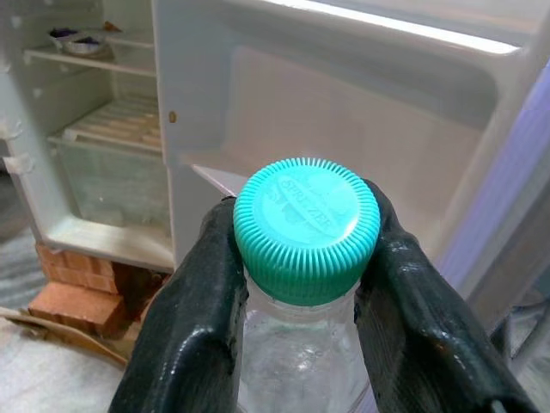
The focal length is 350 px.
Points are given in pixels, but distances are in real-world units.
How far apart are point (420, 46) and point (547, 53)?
68 millimetres

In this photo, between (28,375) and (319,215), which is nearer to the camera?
(319,215)

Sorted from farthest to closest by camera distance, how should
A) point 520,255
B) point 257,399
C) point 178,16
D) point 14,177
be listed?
point 14,177, point 178,16, point 520,255, point 257,399

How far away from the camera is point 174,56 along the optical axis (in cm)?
38.1

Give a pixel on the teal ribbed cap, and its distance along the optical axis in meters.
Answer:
(308, 229), 0.073 meters

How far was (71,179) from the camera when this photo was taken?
807 mm

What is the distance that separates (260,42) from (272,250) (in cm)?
32.9

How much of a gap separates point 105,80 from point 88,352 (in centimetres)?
68.3

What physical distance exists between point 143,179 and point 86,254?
9.49 inches

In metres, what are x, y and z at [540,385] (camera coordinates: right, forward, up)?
(0.711, 0.923, -0.488)

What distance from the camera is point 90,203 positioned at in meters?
0.846

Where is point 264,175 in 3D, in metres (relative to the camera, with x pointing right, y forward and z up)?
(-0.002, 0.084, 0.006)

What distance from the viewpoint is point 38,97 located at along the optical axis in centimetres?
69.6

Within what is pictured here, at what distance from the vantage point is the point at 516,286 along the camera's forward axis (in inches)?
10.38

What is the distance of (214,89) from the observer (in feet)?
1.392

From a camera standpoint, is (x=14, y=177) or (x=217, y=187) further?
(x=14, y=177)

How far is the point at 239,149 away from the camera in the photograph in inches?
17.82

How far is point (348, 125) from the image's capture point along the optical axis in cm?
32.5
